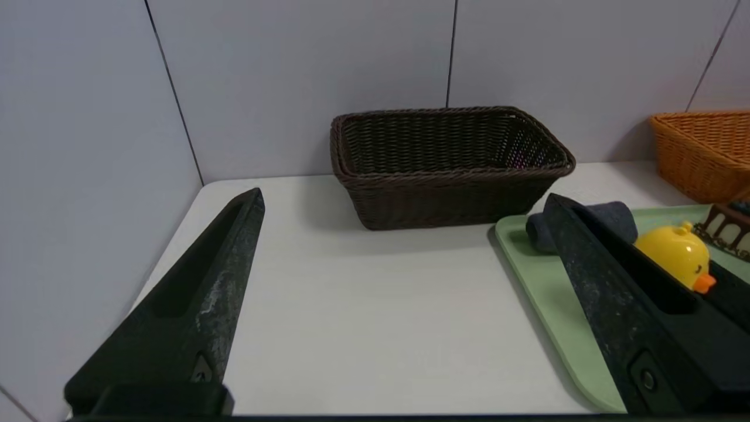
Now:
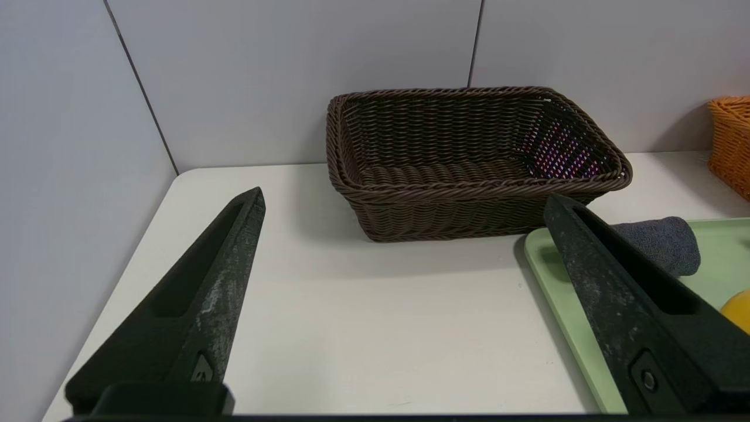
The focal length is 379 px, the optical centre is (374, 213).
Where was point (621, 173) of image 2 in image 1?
[566, 164]
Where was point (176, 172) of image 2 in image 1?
[201, 183]
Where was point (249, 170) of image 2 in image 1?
[265, 181]
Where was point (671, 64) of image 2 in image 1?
[612, 86]
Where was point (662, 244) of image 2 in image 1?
[605, 220]
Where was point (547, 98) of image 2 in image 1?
[512, 115]
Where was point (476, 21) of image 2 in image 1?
[449, 54]
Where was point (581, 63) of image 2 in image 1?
[538, 86]
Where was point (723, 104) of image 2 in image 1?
[659, 118]
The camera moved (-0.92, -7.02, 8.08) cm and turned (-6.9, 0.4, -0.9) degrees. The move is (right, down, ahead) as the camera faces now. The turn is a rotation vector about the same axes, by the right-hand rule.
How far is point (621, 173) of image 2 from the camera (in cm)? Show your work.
Same point in image 1: (566, 164)
Lens distortion: small
Corrected for the turn = (566, 164) rotated by (6.9, -0.4, 0.9) degrees = (568, 120)
Shift in x = 568 - 621 = -53 px
Pixels from centre = 568 - 374 = 194 px
Depth = (focal length * move right - pixels from centre * move ahead) / shift = (379 * (-0.92) - 194 * 8.08) / (-53) = (-348.68 - 1567.52) / (-53) = -1916.2 / (-53) = 36.2 cm
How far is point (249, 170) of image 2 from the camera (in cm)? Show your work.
Same point in image 1: (265, 181)
Lens distortion: small
Corrected for the turn = (265, 181) rotated by (6.9, -0.4, 0.9) degrees = (261, 132)
Shift in y = 132 - 170 = -38 px
Pixels from centre = 132 - 213 = -81 px
Depth = (focal length * move down - pixels from centre * move ahead) / shift = (379 * (-7.02) - (-81) * 8.08) / (-38) = (-2660.58 - (-654.48)) / (-38) = -2006.1 / (-38) = 52.8 cm
